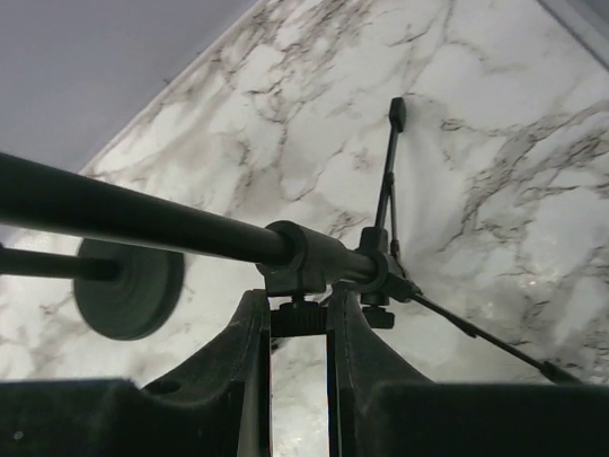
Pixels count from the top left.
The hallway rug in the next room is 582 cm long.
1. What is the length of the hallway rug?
582 cm
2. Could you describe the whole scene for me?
A black pole runs in from the left toward a collar and a set of thin legs near the middle, with a dark gripper reaching up from the bottom edge. A round black disc on a rod is at the left. Beneath it all is a white surface with grey marble-like veins, bordered by plain grey areas in the upper corners.
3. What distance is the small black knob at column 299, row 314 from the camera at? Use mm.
136mm
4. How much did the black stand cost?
I can't tell its price from the photo.
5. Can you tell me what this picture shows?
A dark gripper is positioned at a black pole with a clamp-like collar and thin splayed legs, above a white marble-patterned surface.
